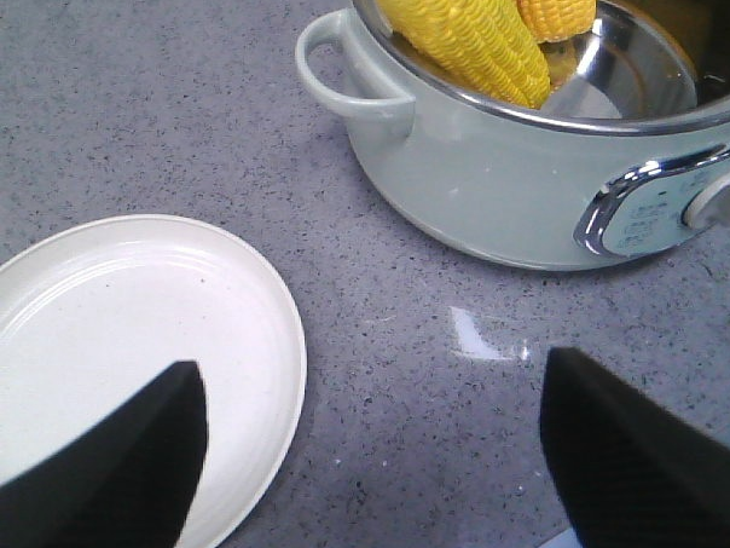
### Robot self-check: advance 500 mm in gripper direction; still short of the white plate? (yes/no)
No.

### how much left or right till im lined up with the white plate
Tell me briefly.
Something like 141 mm to the left.

